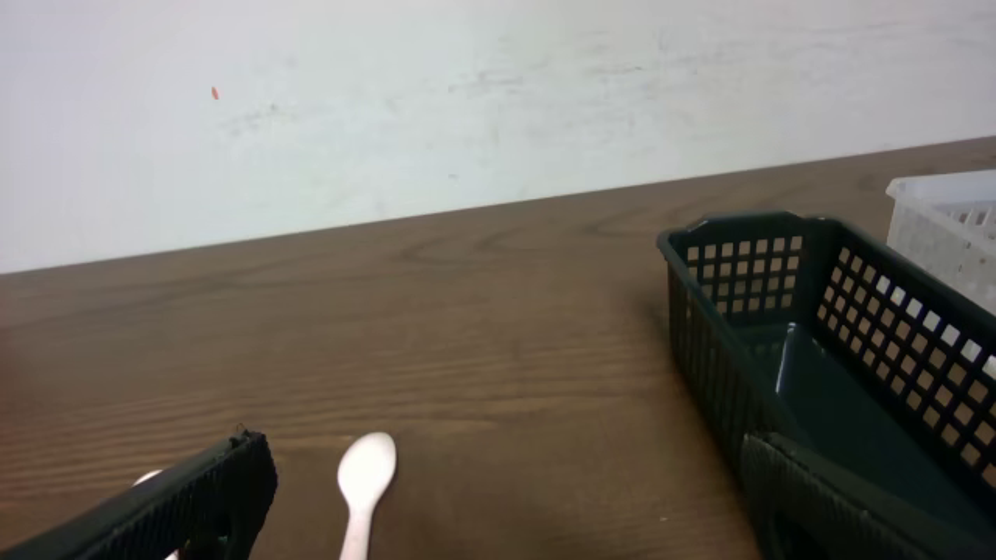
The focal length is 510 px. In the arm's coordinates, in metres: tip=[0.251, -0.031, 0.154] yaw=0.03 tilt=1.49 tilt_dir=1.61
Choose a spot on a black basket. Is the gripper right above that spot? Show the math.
Black basket: at (824, 366)
Spot straight below the gripper: below the image
Error right in the image ≈ 0.203 m
Error up in the image ≈ 0.195 m
Image right, in the arm's axes = (cos(yaw), sin(yaw)) = (cos(0.03), sin(0.03)) = (1.000, 0.030)
Image up, in the arm's axes = (-sin(yaw), cos(yaw)) = (-0.030, 1.000)
Move = error right · image right + error up · image up = 0.203 · (1.000, 0.030) + 0.195 · (-0.030, 1.000) = (0.197, 0.201) m
Target = tip + move = (0.251, -0.031) + (0.197, 0.201) = (0.448, 0.170) m
Distance to move = √(0.197² + 0.201²) = 0.281 m
Lined up (within 0.02 m)? 0.281 ≥ 0.02, so no
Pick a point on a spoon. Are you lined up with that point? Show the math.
Spoon: at (366, 476)
Spot straight below the gripper: below the image
Error right in the image ≈ -0.090 m
Error up in the image ≈ 0.124 m
Image right, in the arm's axes = (cos(yaw), sin(yaw)) = (cos(0.03), sin(0.03)) = (1.000, 0.030)
Image up, in the arm's axes = (-sin(yaw), cos(yaw)) = (-0.030, 1.000)
Move = error right · image right + error up · image up = -0.090 · (1.000, 0.030) + 0.124 · (-0.030, 1.000) = (-0.094, 0.121) m
Target = tip + move = (0.251, -0.031) + (-0.094, 0.121) = (0.157, 0.090) m
Distance to move = √((-0.094)² + 0.121²) = 0.153 m
Lined up (within 0.02 m)? 0.153 ≥ 0.02, so no
